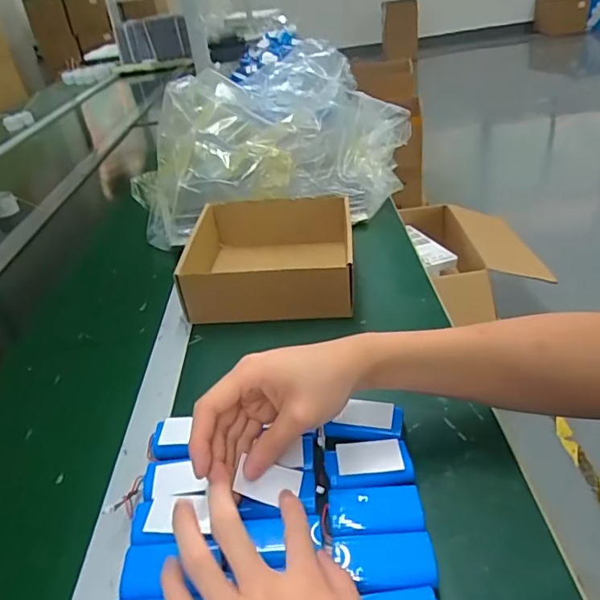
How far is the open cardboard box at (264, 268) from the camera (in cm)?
67.1
